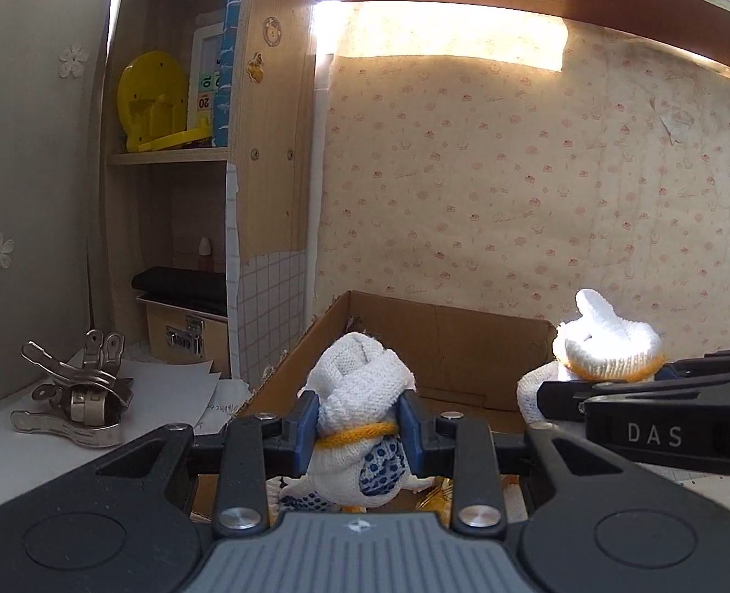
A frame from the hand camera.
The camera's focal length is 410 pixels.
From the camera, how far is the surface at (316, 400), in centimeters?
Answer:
14.0
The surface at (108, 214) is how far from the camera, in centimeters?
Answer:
40.7
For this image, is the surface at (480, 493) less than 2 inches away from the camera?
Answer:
no
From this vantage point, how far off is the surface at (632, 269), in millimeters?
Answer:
352
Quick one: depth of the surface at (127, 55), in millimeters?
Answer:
363
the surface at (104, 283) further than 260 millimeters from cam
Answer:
yes
